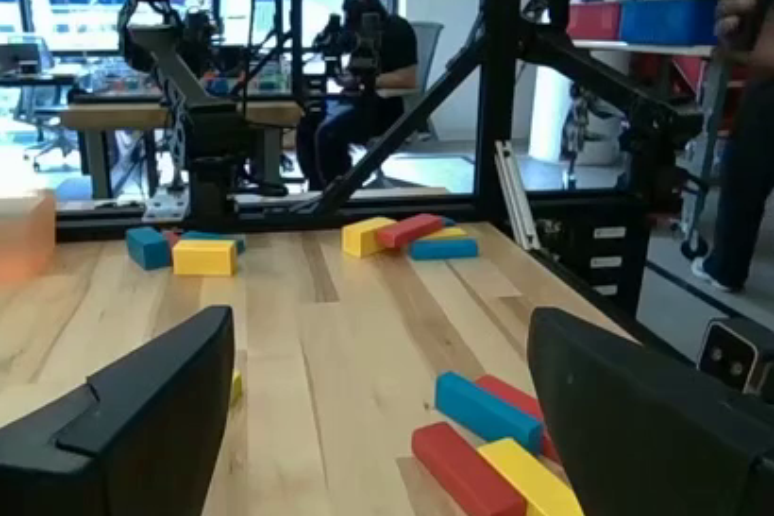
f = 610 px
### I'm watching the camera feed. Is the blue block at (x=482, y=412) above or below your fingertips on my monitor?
below

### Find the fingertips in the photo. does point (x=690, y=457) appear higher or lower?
lower

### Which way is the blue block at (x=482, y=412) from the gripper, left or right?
right

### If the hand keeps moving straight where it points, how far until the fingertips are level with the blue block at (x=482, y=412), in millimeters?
220

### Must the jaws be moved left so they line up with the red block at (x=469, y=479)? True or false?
false

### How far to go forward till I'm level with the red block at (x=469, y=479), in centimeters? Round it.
16

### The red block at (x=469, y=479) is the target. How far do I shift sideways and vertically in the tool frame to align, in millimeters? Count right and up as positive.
[63, -179]

